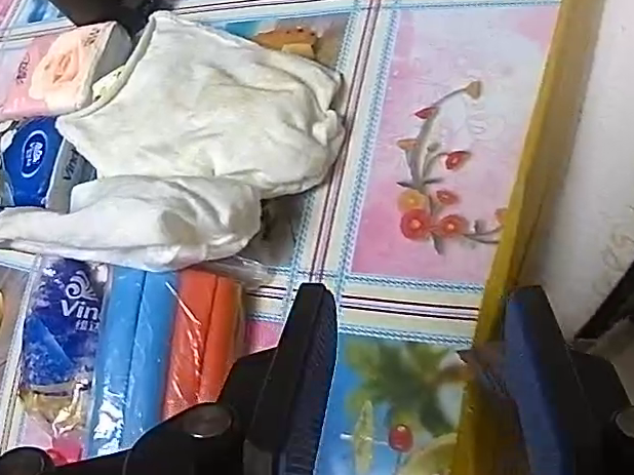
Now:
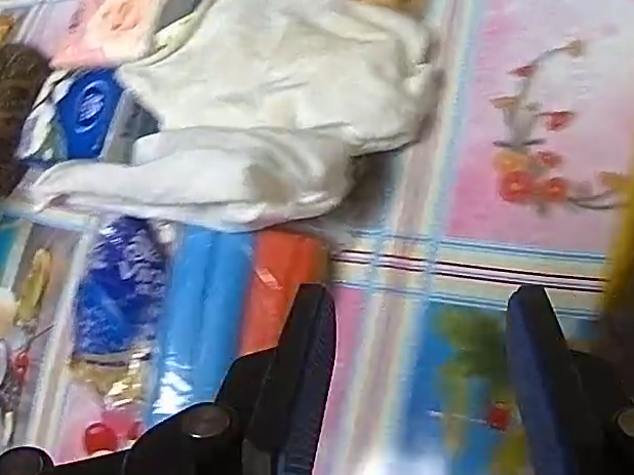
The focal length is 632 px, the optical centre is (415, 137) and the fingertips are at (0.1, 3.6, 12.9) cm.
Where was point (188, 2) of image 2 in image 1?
[120, 54]
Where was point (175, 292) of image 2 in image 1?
[110, 328]
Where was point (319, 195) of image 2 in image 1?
[229, 237]
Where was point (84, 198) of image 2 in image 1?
[26, 243]
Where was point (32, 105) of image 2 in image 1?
out of view
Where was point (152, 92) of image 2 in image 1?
[87, 142]
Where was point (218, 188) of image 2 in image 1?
[138, 233]
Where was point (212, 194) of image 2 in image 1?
[133, 239]
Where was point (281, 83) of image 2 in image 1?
[201, 132]
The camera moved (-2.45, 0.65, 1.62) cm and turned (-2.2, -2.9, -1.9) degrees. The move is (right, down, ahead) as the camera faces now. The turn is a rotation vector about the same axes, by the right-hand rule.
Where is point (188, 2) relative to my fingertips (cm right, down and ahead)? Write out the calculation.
In image 1: (120, 54)
Lens distortion: too large to triangulate
Depth ≈ 30.9 cm
Right of the camera ≈ -11.8 cm
Down from the camera ≈ -7.0 cm
From the fingertips = (right, down, depth) - fingertips = (-11.8, -7.0, 30.9) - (0.1, 3.6, 12.9) = (-11.9, -10.6, 18.0) cm
Between the fingers? no
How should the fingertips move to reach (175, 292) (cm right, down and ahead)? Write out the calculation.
In image 1: (110, 328)
Lens distortion: too large to triangulate
Depth ≈ 20.8 cm
Right of the camera ≈ -8.5 cm
Down from the camera ≈ 5.5 cm
From the fingertips = (right, down, depth) - fingertips = (-8.5, 5.5, 20.8) - (0.1, 3.6, 12.9) = (-8.6, 1.9, 7.9) cm
Between the fingers? no
